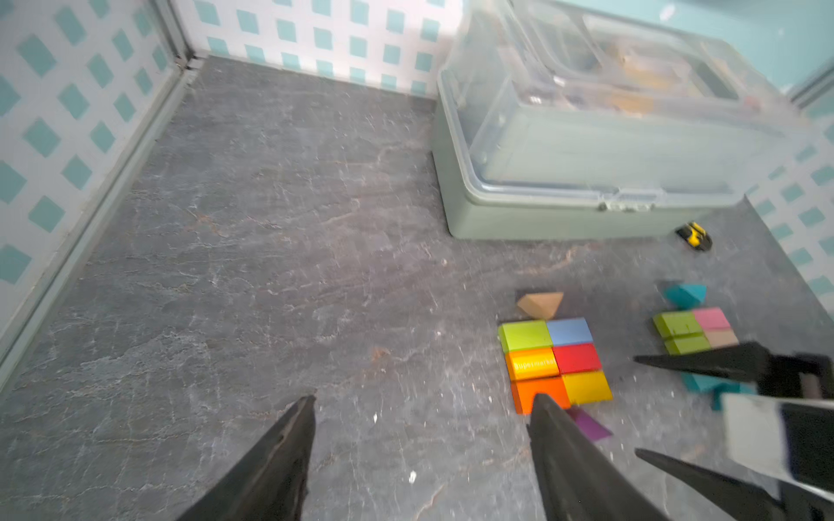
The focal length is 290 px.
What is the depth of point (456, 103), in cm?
35.4
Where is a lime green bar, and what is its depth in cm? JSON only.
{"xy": [522, 335], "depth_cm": 35.4}
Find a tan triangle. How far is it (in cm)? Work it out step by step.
Location: (540, 305)
Edges: (518, 306), (558, 306)
Span in the image = 558 - 518 = 40 px
Physical span ≈ 5.2 cm
Depth = focal length × physical span / span in the image = 290 × 5.2 / 40 = 37.7 cm
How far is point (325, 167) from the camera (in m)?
0.429
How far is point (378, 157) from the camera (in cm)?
46.1
